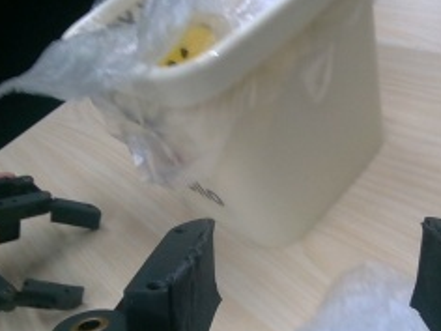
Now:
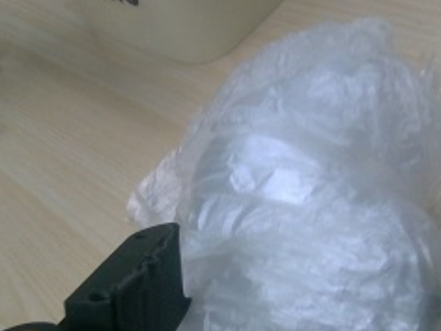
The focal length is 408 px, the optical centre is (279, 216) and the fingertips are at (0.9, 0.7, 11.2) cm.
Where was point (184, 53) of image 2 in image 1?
[261, 240]
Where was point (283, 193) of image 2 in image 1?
out of view
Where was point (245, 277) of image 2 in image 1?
out of view
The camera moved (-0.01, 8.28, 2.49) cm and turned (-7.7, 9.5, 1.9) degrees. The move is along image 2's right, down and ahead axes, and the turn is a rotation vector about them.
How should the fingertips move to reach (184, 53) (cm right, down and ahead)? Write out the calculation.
Same point in image 1: (261, 240)
Lens distortion: small
Without the rotation = (261, 240) rotated by (7.7, -9.5, -1.9) degrees = (192, 187)
Disparity in y = 187 - 53 = 134 px
Pixels from centre = 187 - 216 = -29 px
Depth = (focal length * move down - pixels from centre * move ahead) / disparity = (408 * 8.28 - (-29) * 2.49) / 134 = (3378.24 - (-72.21)) / 134 = 3450.45 / 134 = 25.7 cm
Right of the camera ~ -6.1 cm
Down from the camera ~ -10.4 cm
From the fingertips = (right, down, depth) - fingertips = (-6.1, -10.4, 25.7) - (0.9, 0.7, 11.2) = (-7.0, -11.1, 14.5) cm
Between the fingers? no
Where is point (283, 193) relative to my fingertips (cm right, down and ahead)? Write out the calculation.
Same point in image 1: out of view, so can't triangulate
Estimated depth ~ 10.4 cm
Right of the camera = (x - centre x) * depth / focal length = (283 - 279) * 10.4 / 408 = 0.1 cm
Down from the camera = (y - centre y) * depth / focal length = (193 - 216) * 10.4 / 408 = -0.6 cm
From the fingertips = (right, down, depth) - fingertips = (0.1, -0.6, 10.4) - (0.9, 0.7, 11.2) = (-0.8, -1.3, -0.8) cm
Between the fingers? maybe
